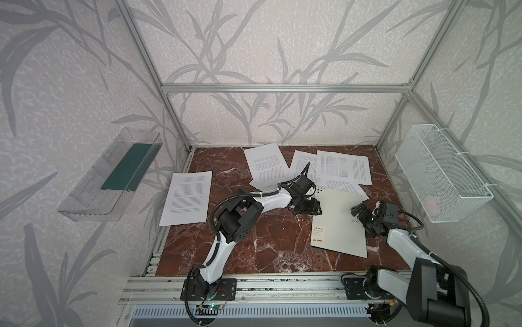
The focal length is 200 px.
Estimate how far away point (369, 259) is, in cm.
83.3
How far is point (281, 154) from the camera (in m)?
1.203
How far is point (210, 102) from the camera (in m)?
1.040
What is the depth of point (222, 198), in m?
1.012
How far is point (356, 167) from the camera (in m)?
1.142
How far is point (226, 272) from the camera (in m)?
0.799
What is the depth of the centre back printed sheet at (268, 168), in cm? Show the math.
Real span ≈ 21.3 cm
Opposite edges: (250, 173), (287, 164)
Apparent span = √((287 − 250)² + (173 − 164)²) = 38 px
Distance = focal length × real span / apparent span = 200 × 21.3 / 38 = 112.1 cm
